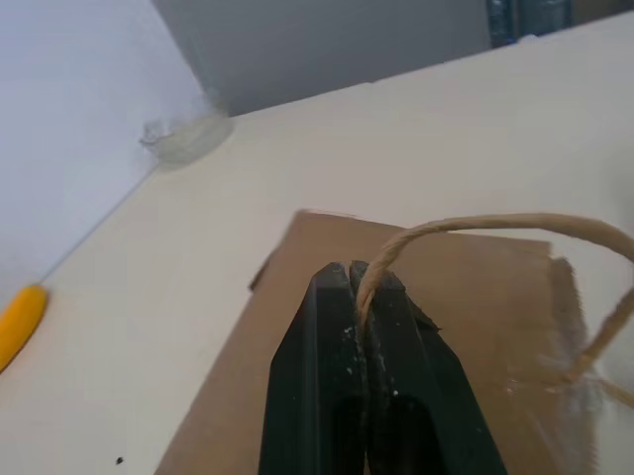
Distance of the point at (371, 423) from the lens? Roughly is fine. 60 millimetres
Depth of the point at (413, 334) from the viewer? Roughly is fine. 66 millimetres
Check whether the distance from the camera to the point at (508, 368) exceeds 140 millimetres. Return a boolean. False
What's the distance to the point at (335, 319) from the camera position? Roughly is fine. 69 millimetres
